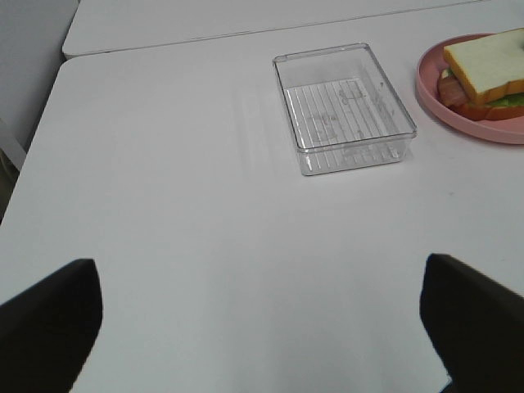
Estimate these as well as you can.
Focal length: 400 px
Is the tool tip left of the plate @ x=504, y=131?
yes

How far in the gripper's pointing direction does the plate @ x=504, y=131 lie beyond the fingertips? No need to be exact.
35 centimetres

